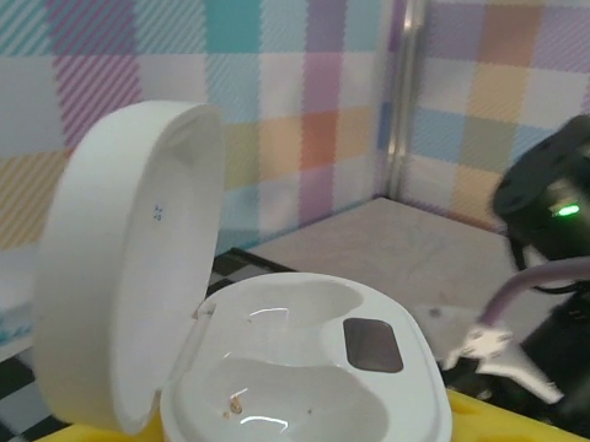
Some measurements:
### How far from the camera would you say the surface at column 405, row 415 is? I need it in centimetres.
5.9 cm

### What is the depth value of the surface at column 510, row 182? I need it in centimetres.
25.6 cm

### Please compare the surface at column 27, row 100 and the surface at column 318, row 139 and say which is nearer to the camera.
The surface at column 27, row 100

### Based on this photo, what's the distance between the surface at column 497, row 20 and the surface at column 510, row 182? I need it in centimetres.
62.4 cm

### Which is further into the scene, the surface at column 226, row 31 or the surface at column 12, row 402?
The surface at column 226, row 31

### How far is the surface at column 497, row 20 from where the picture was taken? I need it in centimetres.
76.4 cm

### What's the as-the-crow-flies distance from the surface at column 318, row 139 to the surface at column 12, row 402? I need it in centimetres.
56.1 cm

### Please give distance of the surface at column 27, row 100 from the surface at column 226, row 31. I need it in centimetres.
24.5 cm

